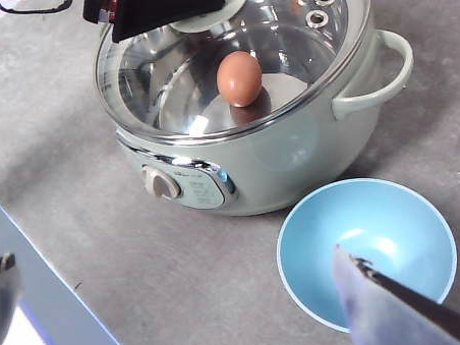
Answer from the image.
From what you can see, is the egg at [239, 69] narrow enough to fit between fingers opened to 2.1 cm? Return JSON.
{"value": false}

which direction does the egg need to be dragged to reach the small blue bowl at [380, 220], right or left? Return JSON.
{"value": "right"}

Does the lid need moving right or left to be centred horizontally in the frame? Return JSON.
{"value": "left"}

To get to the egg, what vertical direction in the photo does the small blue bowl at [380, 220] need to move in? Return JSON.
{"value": "up"}

